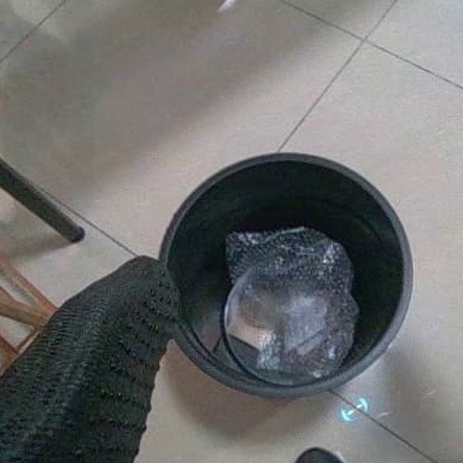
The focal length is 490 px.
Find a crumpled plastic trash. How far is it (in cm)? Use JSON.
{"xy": [292, 305], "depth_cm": 67.1}
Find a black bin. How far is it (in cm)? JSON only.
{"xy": [387, 251], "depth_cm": 51.5}
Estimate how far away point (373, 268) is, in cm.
55.8
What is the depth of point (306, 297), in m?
0.662
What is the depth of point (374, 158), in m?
0.793
